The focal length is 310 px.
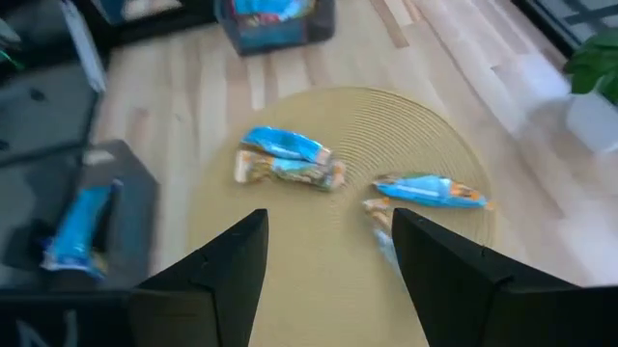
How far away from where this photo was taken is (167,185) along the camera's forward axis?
0.433 metres

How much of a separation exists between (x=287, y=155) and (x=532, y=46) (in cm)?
39.2

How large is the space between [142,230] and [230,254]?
1.181ft

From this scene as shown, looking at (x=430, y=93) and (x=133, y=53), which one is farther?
(x=133, y=53)

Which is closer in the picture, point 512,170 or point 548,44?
point 512,170

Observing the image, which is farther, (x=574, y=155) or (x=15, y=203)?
(x=15, y=203)

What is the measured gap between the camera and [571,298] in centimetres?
4.4

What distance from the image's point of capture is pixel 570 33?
435 mm

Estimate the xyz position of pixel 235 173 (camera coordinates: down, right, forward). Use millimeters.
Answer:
(4, -96, 422)

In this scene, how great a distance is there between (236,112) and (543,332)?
1.552 feet

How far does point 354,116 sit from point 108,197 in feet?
1.150

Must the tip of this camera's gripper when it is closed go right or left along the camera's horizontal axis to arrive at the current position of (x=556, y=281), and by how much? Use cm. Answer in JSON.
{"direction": "right", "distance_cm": 3.8}

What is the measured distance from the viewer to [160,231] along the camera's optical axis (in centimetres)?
39.8

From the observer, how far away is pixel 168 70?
0.565 m

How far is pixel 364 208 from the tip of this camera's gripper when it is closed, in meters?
0.262

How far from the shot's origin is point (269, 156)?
1.344 feet

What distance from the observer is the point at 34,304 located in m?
0.035

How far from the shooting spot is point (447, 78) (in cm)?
44.8

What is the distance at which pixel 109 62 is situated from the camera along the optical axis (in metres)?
0.614

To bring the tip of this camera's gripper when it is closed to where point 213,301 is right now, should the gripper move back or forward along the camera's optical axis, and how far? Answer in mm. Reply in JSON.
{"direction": "back", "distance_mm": 51}

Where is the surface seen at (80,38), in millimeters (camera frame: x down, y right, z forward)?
(-237, -404, 555)

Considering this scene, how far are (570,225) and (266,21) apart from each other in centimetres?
50.1

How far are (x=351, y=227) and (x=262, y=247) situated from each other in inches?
10.75

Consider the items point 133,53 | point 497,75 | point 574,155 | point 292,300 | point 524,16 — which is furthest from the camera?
point 133,53

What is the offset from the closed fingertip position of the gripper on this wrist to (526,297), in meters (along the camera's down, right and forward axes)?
(0.002, 0.026, -0.058)

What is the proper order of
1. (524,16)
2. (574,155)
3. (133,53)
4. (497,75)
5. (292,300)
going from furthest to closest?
(133,53) → (524,16) → (497,75) → (574,155) → (292,300)

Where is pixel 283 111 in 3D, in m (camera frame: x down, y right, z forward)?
(-0.088, -0.035, 0.468)
